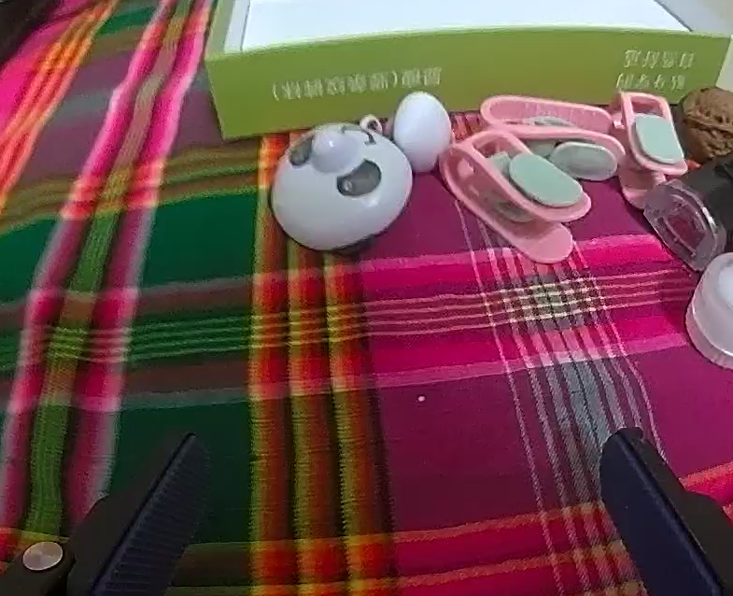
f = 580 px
At what distance from the camera does the surface at (304,116) appear? In centimetres, please. Tell me briefly. Roughly 19.8 centimeters from the viewpoint.
Camera distance of the surface at (387,569)? In centimetres, please. Tell me briefly. Estimated at 11.0 centimeters.
what is distance of the surface at (228,594) to the camera
In centimetres, please. Tell me briefly. Estimated at 10.8 centimeters.
Where along the depth axis is the surface at (191,114), counting from the camera? In centimetres, please. Answer in a sentence. That's 21.7 centimeters.
Which one is farther, camera-wise: the surface at (224,64) or the surface at (63,488)? Tell me briefly. Probably the surface at (224,64).
